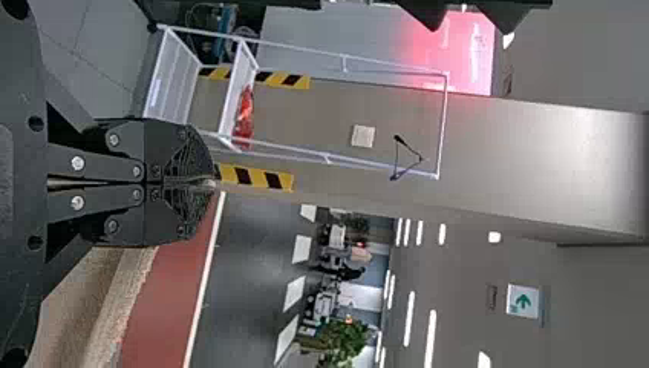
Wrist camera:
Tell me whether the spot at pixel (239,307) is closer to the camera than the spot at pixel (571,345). nope
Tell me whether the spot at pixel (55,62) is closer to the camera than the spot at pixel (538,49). yep
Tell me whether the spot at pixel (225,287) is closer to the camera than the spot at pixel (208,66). nope
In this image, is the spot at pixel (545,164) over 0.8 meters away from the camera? yep
